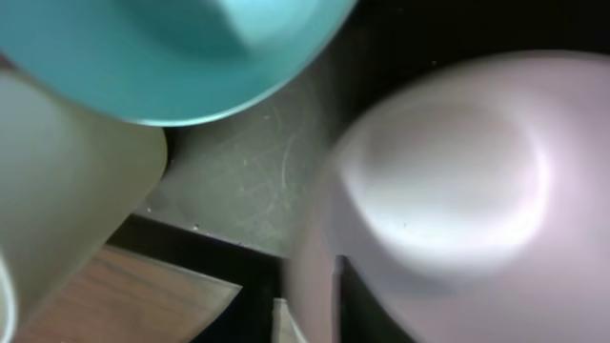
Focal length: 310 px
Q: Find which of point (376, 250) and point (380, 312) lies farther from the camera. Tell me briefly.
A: Seen from the camera, of point (376, 250) and point (380, 312) the further one is point (376, 250).
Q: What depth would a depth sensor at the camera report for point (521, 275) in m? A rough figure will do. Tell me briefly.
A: The estimated depth of point (521, 275) from the camera is 0.13 metres.
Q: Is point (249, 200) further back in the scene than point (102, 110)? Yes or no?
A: yes
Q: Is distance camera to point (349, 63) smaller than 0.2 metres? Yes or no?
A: yes
